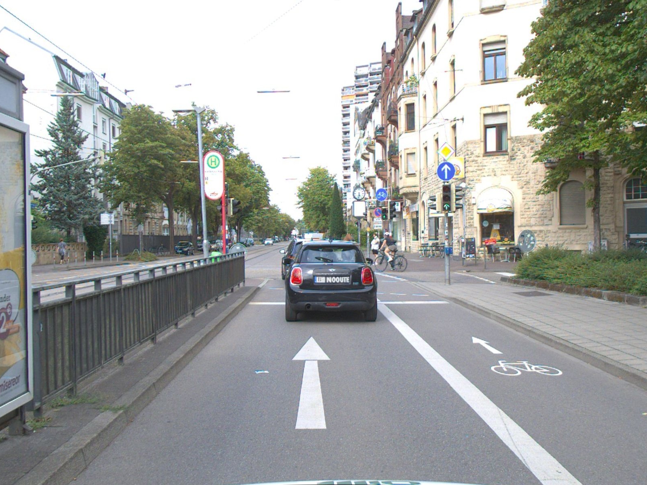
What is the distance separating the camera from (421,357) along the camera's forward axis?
824 cm

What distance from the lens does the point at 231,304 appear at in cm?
1334

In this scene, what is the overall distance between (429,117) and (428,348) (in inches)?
1431

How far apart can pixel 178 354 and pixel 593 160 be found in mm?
23878

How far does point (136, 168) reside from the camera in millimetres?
53496

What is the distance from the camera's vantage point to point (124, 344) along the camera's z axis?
7051 mm

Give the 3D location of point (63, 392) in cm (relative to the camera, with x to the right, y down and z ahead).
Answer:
(-210, 116, 532)

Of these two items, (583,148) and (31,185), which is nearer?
(31,185)

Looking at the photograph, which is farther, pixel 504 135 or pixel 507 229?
pixel 507 229

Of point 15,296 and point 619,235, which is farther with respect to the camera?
point 619,235

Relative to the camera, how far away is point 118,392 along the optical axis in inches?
224

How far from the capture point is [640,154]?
14.8 meters

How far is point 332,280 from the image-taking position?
11.3 meters

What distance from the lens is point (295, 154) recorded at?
2473 inches

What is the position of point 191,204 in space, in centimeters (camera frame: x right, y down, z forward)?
(-1555, -431, 7729)

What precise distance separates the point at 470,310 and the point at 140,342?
7745 millimetres

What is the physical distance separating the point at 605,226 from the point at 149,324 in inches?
1046

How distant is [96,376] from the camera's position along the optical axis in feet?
20.7

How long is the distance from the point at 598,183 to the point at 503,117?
23.6 ft

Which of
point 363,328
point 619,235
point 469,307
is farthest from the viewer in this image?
point 619,235

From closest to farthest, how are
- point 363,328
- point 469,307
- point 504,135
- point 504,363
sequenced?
point 504,363, point 363,328, point 469,307, point 504,135

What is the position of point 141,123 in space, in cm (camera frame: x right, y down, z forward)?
(-1596, -991, 5749)

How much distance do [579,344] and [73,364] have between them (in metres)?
6.37
